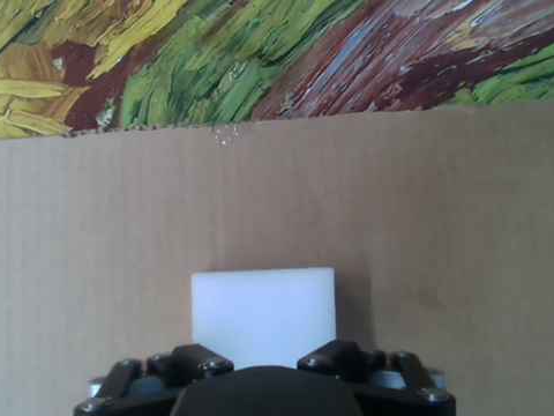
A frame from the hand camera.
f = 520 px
In the real scene, the point at <307, 207> and the point at <435, 273> are separated by 77 mm, point to point.
The distance from the camera to the point at <52, 102> is 293 mm.
The camera is separated from the point at <291, 297> by 243 mm.
From the look of it, the point at <307, 207> is 284 mm from the camera.
In this image, the depth of the point at <472, 130> is roughly 290 mm.
